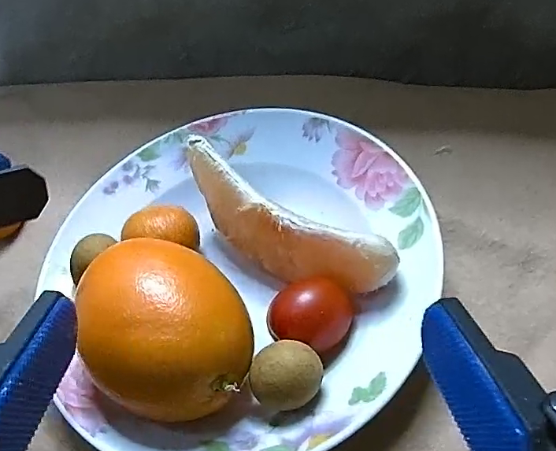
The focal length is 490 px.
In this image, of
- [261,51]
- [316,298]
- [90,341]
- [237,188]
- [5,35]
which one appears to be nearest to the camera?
[90,341]

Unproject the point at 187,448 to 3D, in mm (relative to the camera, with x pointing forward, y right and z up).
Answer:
(160, -31, -81)

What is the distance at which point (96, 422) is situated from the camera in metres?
0.169

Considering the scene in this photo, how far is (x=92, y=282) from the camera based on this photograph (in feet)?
0.544

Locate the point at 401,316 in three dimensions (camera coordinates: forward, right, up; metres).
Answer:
(0.172, 0.045, -0.034)

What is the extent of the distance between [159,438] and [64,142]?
0.765 feet

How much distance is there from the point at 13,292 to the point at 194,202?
0.394 feet

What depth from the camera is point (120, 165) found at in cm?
24.8

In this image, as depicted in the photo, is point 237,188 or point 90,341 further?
point 237,188

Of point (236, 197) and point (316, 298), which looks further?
point (236, 197)

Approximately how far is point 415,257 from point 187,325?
0.090 meters

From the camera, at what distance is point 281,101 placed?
0.296 meters

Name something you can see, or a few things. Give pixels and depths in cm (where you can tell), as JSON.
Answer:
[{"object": "floral plate", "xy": [408, 177], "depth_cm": 20.0}, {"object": "mandarin", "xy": [161, 226]}, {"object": "cherry tomato", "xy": [311, 312], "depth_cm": 17.7}, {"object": "pomelo segment", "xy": [290, 232], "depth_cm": 19.2}]

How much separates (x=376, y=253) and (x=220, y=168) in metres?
0.078

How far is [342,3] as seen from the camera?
25.2 centimetres

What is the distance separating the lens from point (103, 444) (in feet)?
0.521

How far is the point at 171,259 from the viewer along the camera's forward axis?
168 millimetres

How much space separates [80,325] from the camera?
16.0 cm
